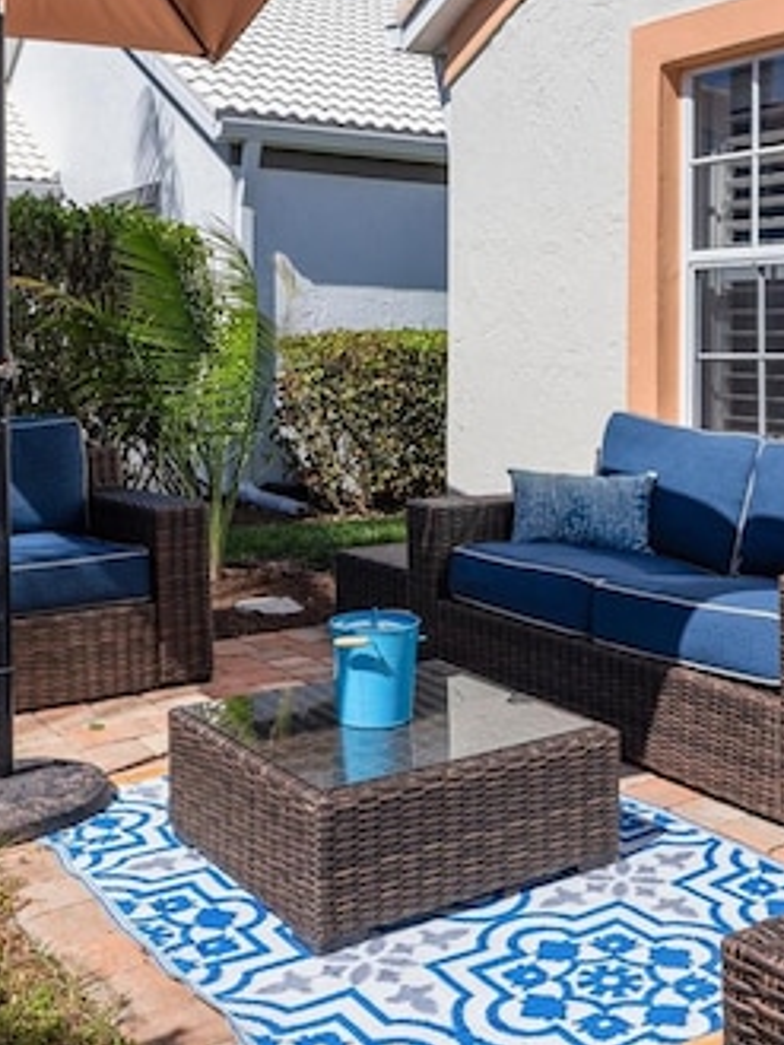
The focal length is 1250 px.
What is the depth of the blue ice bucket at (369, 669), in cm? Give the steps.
Endpoints: (374, 608), (374, 730)
Physical span ≈ 34.1 cm
Span in pixels = 730 − 608 = 122 px
Distance from the camera = focal length × physical span ÷ span in pixels = 1250 × 34.1 ÷ 122 = 349.4 cm
